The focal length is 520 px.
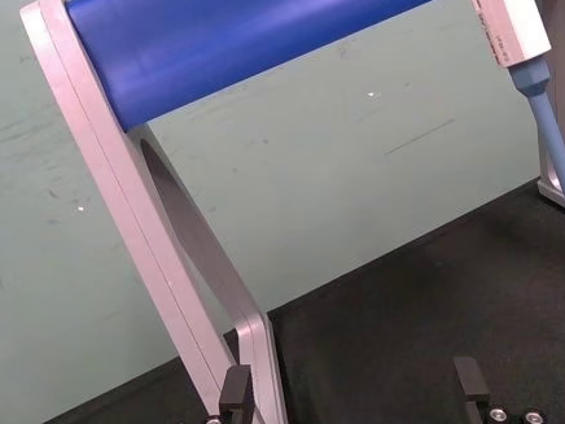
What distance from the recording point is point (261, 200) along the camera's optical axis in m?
0.692

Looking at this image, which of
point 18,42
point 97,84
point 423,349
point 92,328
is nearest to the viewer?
point 97,84

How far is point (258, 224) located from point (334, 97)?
0.198 meters

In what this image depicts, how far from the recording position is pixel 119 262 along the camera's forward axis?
0.695 meters

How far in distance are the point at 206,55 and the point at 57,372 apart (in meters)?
0.634

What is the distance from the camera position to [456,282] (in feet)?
1.177

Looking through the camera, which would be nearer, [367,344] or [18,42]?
[367,344]

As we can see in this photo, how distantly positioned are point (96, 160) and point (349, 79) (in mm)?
444

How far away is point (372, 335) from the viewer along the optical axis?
353mm

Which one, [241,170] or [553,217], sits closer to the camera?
[553,217]

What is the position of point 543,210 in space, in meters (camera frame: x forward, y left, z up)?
(0.381, -0.203, 0.001)

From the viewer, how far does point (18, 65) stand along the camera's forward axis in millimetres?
607

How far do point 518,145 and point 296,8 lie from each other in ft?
1.787

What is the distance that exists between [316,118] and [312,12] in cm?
40.5

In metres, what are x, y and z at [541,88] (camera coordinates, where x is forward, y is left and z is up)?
(0.226, -0.120, 0.057)

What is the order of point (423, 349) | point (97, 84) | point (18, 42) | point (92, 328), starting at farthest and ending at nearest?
point (92, 328) > point (18, 42) > point (423, 349) > point (97, 84)

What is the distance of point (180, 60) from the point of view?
10.39 inches

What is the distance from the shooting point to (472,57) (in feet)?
2.139

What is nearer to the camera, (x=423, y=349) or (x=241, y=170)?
(x=423, y=349)

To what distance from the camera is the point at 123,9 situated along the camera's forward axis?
0.262 m

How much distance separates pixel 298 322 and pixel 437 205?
384mm

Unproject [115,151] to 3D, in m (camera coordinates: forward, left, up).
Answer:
(0.266, 0.083, 0.031)

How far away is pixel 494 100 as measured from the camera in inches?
26.49
